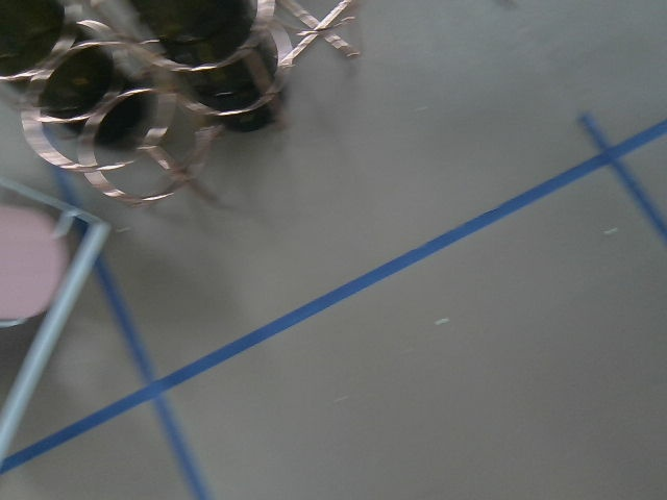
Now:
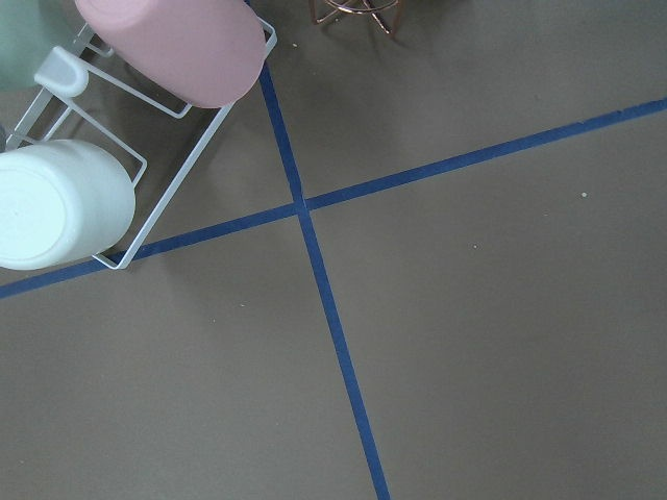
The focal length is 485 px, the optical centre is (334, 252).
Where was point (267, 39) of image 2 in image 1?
[99, 230]
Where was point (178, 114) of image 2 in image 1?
[22, 319]
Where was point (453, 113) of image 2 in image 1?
[290, 264]
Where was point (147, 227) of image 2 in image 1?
[4, 441]
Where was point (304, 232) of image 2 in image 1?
[160, 416]
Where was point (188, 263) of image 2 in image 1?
[46, 471]
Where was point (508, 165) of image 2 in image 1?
[354, 304]
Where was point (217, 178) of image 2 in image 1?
[67, 376]
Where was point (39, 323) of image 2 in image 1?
out of view
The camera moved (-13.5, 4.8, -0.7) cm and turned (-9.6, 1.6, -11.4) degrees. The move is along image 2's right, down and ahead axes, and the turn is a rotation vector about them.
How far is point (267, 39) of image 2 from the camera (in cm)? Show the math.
In image 1: (99, 230)
Lens distortion: small
With the camera's turn undone = (99, 230) rotated by (9.6, -1.6, 11.4) degrees = (92, 97)
Parallax in x = 92 - 267 = -175 px
Pixels from centre = 92 - 334 = -242 px
Depth = (focal length * move right - pixels from centre * move ahead) / parallax = (485 * (-13.5) - (-242) * (-0.7)) / (-175) = (-6547.5 - 169.4) / (-175) = -6716.9 / (-175) = 38.4 cm
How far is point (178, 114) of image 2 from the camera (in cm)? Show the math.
In image 1: (22, 319)
Lens distortion: small
With the camera's turn undone = (22, 319) rotated by (9.6, -1.6, 11.4) degrees = (3, 173)
Parallax in x = 3 - 178 = -175 px
Pixels from centre = 3 - 334 = -331 px
Depth = (focal length * move right - pixels from centre * move ahead) / parallax = (485 * (-13.5) - (-331) * (-0.7)) / (-175) = (-6547.5 - 231.7) / (-175) = -6779.2 / (-175) = 38.7 cm
